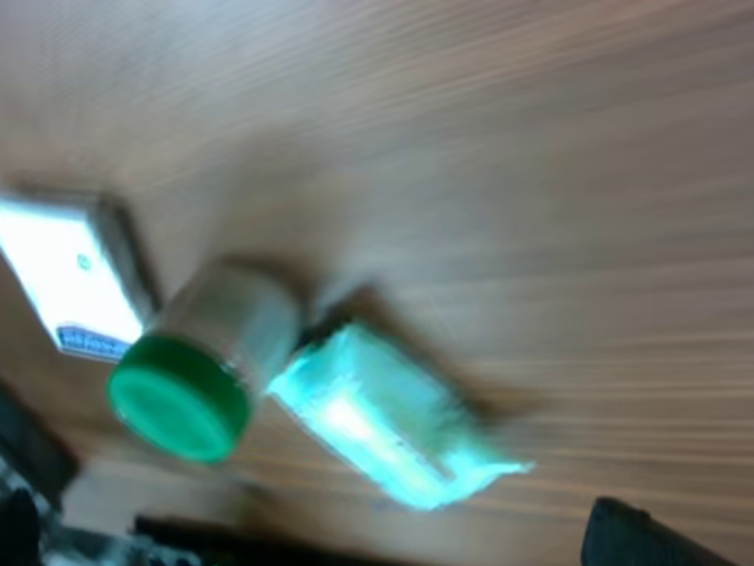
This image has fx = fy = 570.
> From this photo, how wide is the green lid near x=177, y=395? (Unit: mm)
61
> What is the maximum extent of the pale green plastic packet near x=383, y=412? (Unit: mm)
113
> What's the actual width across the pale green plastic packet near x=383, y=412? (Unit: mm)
63
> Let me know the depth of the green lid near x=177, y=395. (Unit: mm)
239
